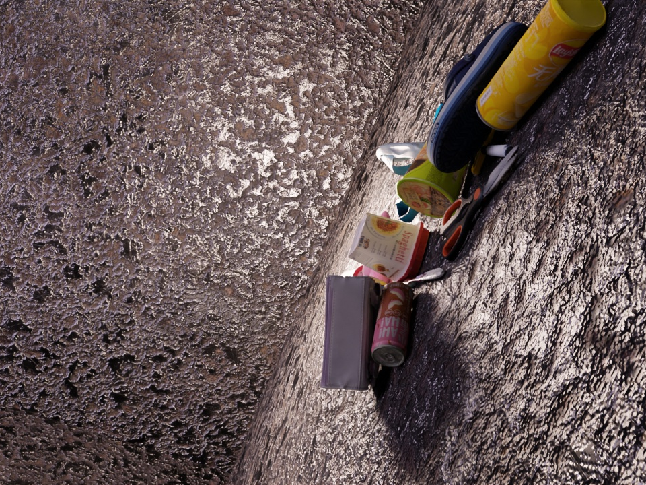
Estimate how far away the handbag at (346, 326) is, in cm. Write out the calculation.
Edges: (354, 276), (347, 389)
Actual span across the line of sight: about 20.5 cm
Apparent span = sqrt((354 - 347)^2 + (389 - 276)^2) = 113 px
Focal length: about 620 px
Depth = focal length * actual span / apparent span = 620 * 20.5 / 113 = 112.5 cm
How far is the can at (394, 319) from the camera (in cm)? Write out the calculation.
Edges: (400, 282), (386, 366)
Actual span across the line of sight: about 14.5 cm
Apparent span = sqrt((400 - 386)^2 + (366 - 282)^2) = 85 px
Depth = focal length * actual span / apparent span = 620 * 14.5 / 85 = 105.8 cm
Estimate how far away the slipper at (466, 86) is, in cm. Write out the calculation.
Edges: (504, 22), (451, 172)
Actual span across the line of sight: about 24.6 cm
Apparent span = sqrt((504 - 451)^2 + (172 - 22)^2) = 159 px
Depth = focal length * actual span / apparent span = 620 * 24.6 / 159 = 95.9 cm
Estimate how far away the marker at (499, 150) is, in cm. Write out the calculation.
Edges: (481, 150), (516, 149)
Actual span across the line of sight: about 5.2 cm
Apparent span = sqrt((516 - 481)^2 + (150 - 149)^2) = 35 px
Depth = focal length * actual span / apparent span = 620 * 5.2 / 35 = 92.1 cm
